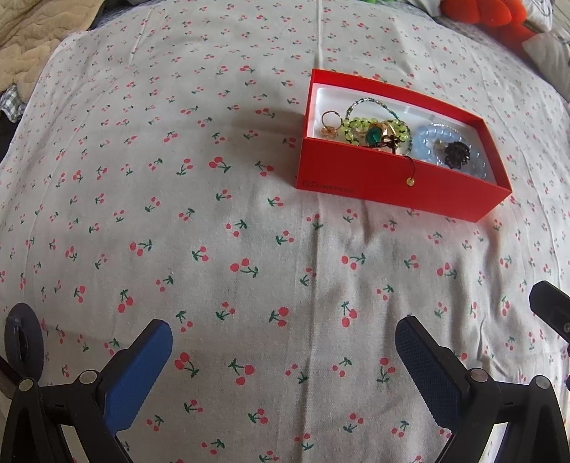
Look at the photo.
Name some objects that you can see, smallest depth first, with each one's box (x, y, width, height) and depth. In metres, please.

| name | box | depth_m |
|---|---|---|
| red box | [295, 69, 217, 153] | 0.175 |
| gold ring | [320, 110, 23, 29] | 0.181 |

